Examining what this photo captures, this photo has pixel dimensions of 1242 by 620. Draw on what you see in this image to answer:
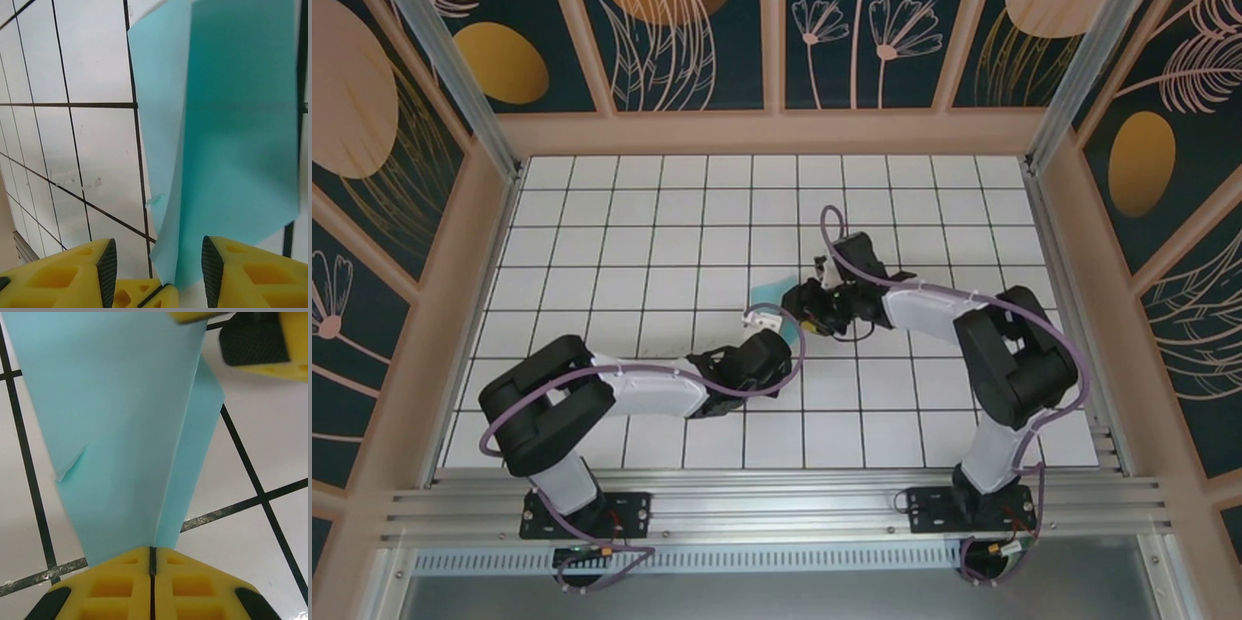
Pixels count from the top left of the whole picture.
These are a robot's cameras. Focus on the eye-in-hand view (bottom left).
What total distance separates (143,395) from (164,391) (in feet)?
0.037

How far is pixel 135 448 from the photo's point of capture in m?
0.122

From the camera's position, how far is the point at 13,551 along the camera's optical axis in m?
0.106

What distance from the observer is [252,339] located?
0.086 metres

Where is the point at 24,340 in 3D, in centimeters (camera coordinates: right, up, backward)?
(-7.0, 6.8, -13.5)

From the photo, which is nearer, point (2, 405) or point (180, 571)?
point (180, 571)

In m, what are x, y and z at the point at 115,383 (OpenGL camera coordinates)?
(-0.020, 0.043, -0.132)

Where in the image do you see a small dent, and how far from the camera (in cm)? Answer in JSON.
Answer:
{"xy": [70, 466], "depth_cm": 11.8}

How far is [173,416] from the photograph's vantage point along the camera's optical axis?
12.8 cm

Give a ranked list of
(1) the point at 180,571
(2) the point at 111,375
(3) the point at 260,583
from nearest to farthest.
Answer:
(1) the point at 180,571, (3) the point at 260,583, (2) the point at 111,375

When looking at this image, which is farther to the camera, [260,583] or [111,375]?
[111,375]

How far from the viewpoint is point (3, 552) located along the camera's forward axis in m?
0.106

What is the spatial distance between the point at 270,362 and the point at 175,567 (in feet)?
0.235

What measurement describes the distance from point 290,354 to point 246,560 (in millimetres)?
84

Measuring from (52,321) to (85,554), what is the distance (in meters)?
0.126

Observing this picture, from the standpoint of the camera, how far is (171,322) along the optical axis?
14.5 centimetres

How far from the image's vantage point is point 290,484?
0.409 ft

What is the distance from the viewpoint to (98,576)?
71 millimetres
